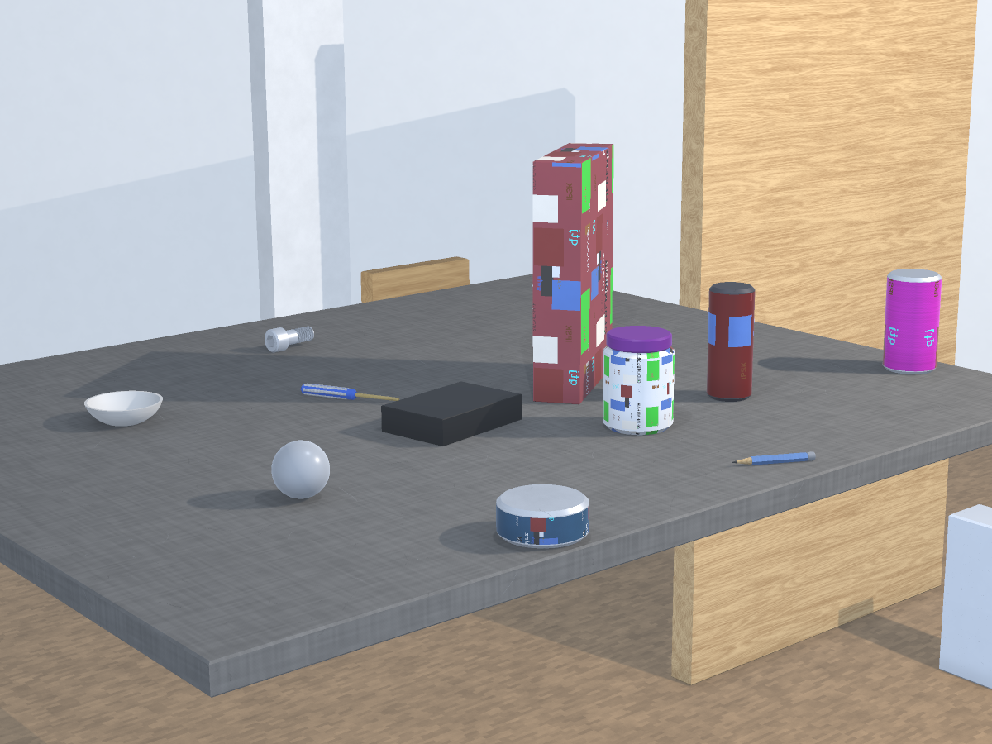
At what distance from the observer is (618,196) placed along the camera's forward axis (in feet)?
17.061

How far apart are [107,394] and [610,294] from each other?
623mm

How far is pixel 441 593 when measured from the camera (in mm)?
1425

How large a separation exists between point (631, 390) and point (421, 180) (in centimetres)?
347.4

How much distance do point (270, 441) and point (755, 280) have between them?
1.607m

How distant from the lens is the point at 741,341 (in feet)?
6.464

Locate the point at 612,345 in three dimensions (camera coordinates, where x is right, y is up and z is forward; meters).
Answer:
(0.127, 0.029, 1.850)

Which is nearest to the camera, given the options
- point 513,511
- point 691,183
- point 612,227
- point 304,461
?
point 513,511

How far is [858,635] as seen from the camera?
3596 millimetres

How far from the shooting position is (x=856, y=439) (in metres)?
1.840

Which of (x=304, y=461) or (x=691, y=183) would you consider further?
(x=691, y=183)

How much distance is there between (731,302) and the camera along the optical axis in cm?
195.8

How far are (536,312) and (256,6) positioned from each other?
1872 millimetres

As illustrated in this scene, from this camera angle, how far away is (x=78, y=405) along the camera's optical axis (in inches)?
78.49

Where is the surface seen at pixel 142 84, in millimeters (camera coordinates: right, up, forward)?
(-1091, 887, 5247)

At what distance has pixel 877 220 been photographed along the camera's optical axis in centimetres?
345.7

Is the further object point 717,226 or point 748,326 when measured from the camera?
point 717,226
